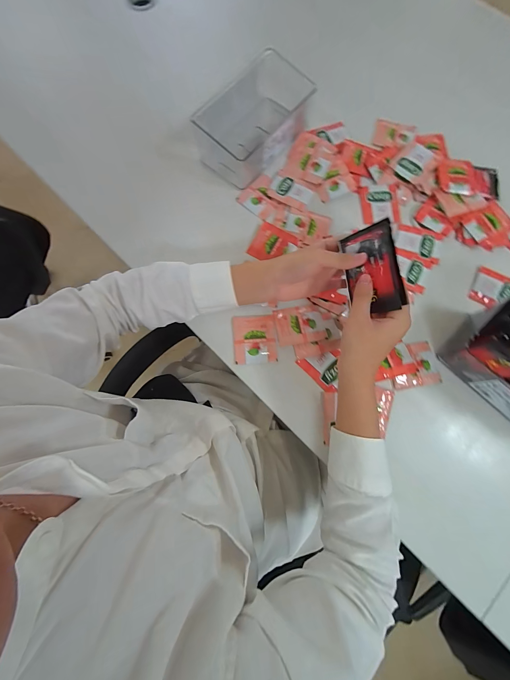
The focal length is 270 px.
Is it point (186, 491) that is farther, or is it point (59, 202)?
point (59, 202)

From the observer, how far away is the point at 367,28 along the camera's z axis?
2.026 feet

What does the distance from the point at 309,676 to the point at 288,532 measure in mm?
245

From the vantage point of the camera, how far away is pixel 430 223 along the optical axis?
47.2 cm

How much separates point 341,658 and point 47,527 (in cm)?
23.3

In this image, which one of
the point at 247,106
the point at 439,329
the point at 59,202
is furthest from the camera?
the point at 59,202

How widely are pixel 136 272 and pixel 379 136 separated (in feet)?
1.74

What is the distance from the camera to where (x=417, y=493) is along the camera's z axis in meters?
0.39

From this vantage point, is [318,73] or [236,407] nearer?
[236,407]

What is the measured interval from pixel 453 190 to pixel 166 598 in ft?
2.17

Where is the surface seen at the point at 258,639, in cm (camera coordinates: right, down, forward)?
(0.3, 21.7, 19.7)

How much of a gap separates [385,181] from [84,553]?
0.63 meters

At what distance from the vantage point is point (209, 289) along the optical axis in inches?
14.74

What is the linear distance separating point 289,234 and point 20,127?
1.21 m

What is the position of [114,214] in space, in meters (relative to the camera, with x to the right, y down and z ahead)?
(-0.662, -0.589, 1.282)

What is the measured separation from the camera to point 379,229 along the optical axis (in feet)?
1.02

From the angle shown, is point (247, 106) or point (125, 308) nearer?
point (125, 308)

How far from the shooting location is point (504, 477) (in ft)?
1.26

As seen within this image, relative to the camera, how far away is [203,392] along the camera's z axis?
0.51m

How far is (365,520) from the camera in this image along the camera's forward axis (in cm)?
29.9

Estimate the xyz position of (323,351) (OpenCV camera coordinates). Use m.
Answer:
(0.105, 0.017, 0.418)

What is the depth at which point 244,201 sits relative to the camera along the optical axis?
0.48 meters

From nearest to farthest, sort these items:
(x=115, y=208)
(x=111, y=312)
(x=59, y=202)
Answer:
(x=111, y=312) < (x=115, y=208) < (x=59, y=202)
